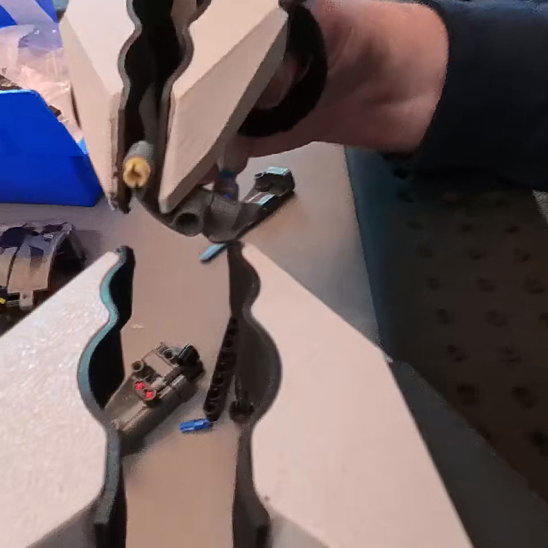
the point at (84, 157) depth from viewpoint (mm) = 361
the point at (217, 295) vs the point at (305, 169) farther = point at (305, 169)
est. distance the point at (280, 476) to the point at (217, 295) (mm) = 265
